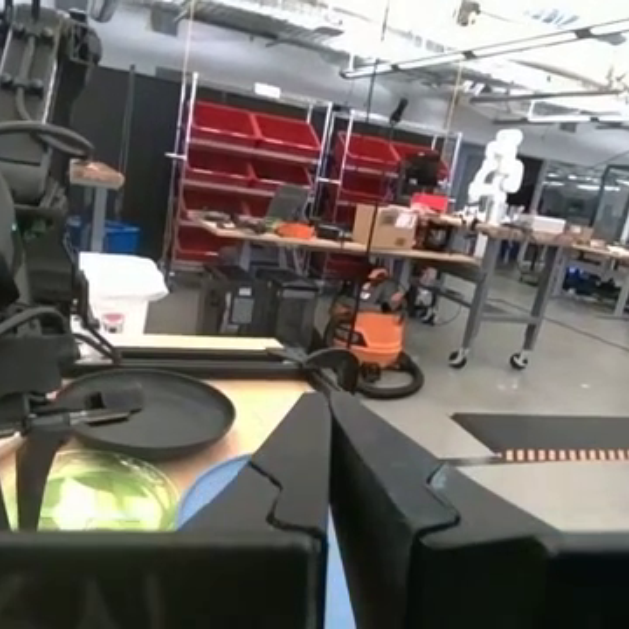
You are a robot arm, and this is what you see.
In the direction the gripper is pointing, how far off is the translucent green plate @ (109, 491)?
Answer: That'd be 0.317m.
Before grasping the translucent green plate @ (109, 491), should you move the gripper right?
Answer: No
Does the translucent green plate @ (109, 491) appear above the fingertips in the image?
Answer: No.
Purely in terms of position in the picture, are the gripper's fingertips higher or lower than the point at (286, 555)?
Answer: In the picture, the gripper's fingertips appear higher than the point at (286, 555).
